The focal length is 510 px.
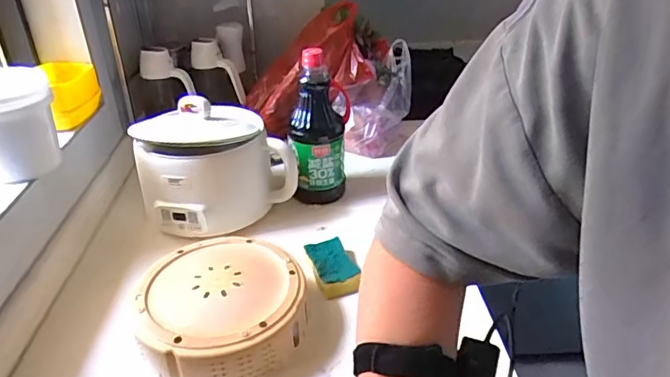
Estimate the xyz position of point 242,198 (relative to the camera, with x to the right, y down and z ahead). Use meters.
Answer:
(-0.148, 0.016, 0.804)

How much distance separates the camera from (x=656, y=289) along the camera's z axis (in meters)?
0.26

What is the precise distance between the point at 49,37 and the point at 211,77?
367 millimetres

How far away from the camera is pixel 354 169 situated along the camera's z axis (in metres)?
1.02

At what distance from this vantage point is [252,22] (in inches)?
49.76

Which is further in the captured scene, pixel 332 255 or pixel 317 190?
pixel 317 190

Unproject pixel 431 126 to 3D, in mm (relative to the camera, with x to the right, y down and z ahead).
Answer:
(70, -45, 371)

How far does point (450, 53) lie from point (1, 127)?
3.718 feet

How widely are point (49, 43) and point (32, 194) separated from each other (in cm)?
59.2

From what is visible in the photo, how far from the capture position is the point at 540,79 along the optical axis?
0.895 ft

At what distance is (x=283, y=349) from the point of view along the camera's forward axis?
1.921ft

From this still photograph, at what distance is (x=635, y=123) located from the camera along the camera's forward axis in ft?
0.77

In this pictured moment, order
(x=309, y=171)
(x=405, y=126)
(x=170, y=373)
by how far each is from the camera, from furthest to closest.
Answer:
(x=405, y=126) > (x=309, y=171) > (x=170, y=373)

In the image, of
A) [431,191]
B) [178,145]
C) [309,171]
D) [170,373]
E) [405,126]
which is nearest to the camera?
[431,191]

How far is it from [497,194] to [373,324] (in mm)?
136

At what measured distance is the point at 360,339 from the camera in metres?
0.38

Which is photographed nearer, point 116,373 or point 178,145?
point 116,373

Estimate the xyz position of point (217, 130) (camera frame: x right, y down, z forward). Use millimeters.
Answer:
(-173, -86, 744)

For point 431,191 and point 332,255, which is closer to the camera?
point 431,191

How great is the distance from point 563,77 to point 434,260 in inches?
6.18

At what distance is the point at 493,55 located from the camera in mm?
310

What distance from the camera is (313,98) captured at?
31.19 inches

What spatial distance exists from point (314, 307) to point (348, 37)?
587 millimetres
